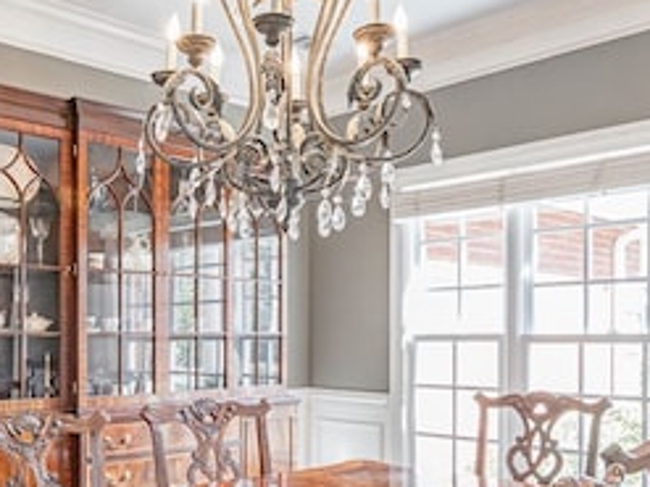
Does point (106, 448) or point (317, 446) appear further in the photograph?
point (317, 446)

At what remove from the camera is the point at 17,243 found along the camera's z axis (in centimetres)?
360

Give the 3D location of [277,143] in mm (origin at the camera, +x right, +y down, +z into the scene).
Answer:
(-140, -265, 2326)

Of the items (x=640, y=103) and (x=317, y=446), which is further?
(x=317, y=446)

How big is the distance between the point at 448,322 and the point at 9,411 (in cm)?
244

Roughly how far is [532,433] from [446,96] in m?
2.15

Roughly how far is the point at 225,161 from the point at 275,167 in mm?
146

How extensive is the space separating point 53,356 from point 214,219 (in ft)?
4.00

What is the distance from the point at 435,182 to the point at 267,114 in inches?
97.0

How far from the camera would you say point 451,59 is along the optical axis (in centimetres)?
470

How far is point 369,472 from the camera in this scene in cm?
301

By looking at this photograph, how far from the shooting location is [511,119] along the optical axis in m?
4.46

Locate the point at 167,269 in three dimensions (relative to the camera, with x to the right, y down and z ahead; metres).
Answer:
(-0.81, 0.14, 4.11)

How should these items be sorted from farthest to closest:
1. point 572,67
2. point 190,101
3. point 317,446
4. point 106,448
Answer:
1. point 317,446
2. point 572,67
3. point 106,448
4. point 190,101

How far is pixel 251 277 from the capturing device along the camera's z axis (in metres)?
4.66

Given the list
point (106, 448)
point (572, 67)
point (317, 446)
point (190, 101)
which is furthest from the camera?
point (317, 446)

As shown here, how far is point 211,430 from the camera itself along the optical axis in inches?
114

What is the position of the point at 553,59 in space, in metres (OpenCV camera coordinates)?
(1.08, -0.86, 4.34)

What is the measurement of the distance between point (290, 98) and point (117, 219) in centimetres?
190

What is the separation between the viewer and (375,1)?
7.35 ft

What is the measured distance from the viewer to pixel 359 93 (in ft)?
7.38

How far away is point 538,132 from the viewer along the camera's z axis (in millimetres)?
4341

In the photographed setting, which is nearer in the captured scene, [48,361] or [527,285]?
[48,361]
